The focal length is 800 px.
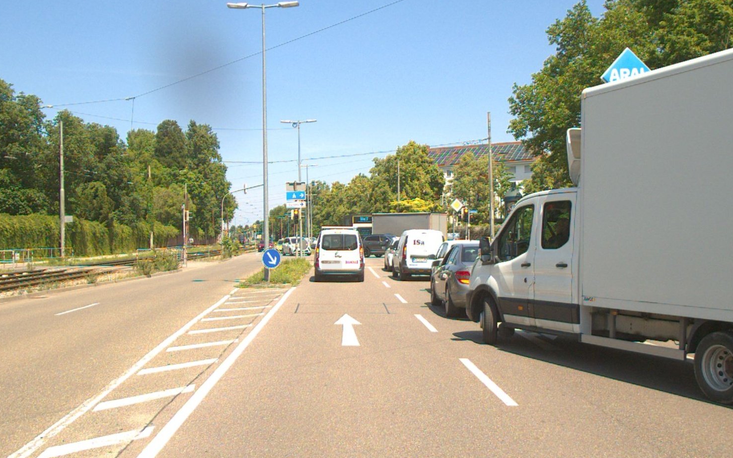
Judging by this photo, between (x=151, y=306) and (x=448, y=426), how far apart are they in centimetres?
1313

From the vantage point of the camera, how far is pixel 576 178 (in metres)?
10.7

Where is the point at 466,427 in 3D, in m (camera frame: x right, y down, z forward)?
(0.81, 1.54, 6.52)

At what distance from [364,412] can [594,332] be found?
427 centimetres

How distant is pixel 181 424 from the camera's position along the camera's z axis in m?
6.42

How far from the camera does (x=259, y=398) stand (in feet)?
24.7

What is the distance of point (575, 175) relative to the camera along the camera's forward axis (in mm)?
10728

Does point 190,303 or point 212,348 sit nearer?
point 212,348

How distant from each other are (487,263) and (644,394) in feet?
13.5

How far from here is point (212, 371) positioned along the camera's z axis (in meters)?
9.09

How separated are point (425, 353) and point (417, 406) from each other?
3.39 metres

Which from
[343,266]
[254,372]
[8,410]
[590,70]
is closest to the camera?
[8,410]

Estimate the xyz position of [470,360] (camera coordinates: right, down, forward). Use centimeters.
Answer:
(133, 161, 1029)

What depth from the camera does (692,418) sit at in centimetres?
714

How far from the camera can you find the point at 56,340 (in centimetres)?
1202

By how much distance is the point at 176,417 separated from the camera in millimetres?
6725

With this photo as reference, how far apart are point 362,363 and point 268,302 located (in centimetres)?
939

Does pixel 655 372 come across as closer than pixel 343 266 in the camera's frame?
Yes

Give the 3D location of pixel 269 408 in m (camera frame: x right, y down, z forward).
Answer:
(-0.87, 1.53, 7.18)

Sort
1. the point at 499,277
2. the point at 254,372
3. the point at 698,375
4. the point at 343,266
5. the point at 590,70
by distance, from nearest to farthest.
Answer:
the point at 698,375, the point at 254,372, the point at 499,277, the point at 343,266, the point at 590,70

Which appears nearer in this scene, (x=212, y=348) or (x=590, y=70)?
(x=212, y=348)

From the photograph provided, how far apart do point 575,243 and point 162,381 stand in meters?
5.32

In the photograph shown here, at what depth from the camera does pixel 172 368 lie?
928 centimetres
